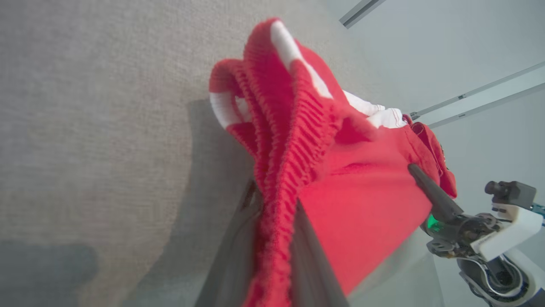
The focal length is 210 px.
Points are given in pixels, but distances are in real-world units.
How much distance lies between pixel (x=150, y=245) and pixel (x=127, y=15), point to point? Roughly is fine. Say it as you would aloud. -> one hundred thirty-six millimetres
Does pixel (x=449, y=99) or pixel (x=127, y=15) sit farther from the camera? -> pixel (x=449, y=99)
Which is nearer to us in this shot, pixel (x=492, y=21) or pixel (x=184, y=285)? -> pixel (x=184, y=285)
What's the depth of pixel (x=62, y=176) in this frame? Roughly is fine. Say it as you would aloud. -> eighty-seven millimetres
